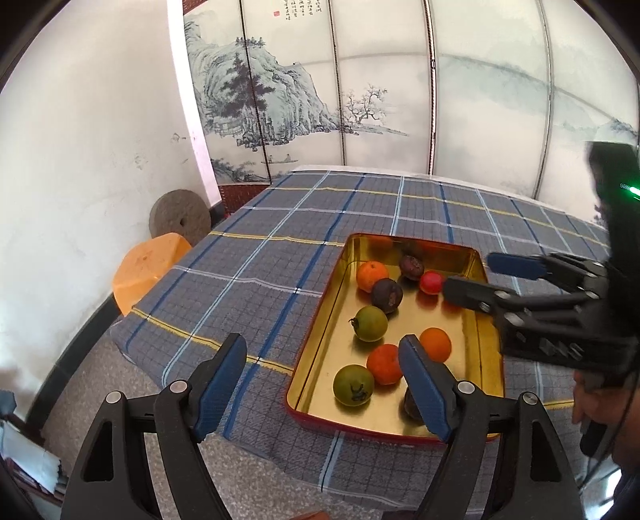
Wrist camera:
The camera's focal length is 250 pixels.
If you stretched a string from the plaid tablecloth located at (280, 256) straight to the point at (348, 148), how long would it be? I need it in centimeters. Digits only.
98.0
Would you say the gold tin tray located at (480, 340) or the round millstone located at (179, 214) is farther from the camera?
round millstone
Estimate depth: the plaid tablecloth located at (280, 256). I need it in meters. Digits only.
0.373
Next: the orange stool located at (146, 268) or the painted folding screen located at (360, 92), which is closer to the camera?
orange stool
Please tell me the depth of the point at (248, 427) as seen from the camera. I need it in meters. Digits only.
0.184
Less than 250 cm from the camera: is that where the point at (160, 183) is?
Yes
